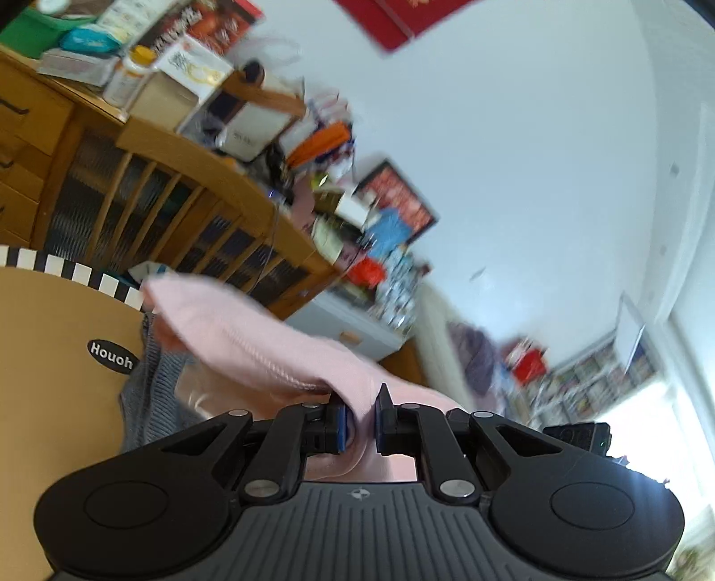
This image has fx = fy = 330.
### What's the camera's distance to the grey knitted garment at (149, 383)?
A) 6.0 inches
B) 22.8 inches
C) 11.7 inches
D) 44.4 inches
C)

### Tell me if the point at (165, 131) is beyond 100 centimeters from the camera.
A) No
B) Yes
A)

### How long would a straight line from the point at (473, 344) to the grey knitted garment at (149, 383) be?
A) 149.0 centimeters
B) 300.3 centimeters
A)

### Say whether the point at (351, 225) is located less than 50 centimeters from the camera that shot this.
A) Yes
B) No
B)

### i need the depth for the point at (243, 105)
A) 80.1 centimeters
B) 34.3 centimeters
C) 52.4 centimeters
C)

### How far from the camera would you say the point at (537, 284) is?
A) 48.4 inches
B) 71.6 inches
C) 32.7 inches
B)

